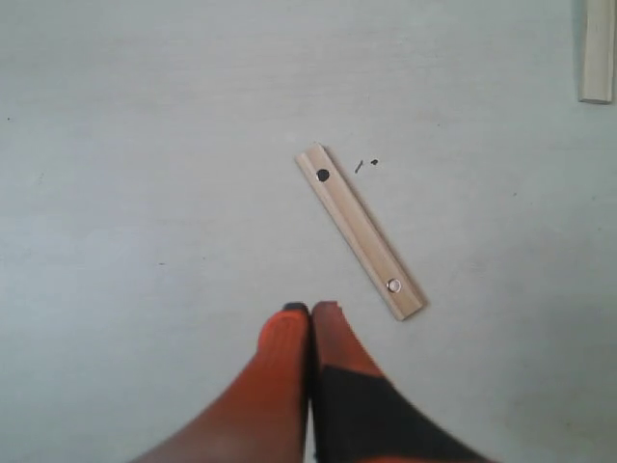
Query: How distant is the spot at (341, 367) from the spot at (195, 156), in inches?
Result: 8.6 inches
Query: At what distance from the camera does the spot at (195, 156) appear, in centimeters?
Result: 28.2 centimeters
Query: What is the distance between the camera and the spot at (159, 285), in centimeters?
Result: 26.8 centimeters
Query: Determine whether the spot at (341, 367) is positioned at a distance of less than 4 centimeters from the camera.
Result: no
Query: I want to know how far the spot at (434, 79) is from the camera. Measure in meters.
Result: 0.296 meters
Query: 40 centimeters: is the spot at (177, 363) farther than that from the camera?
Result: no
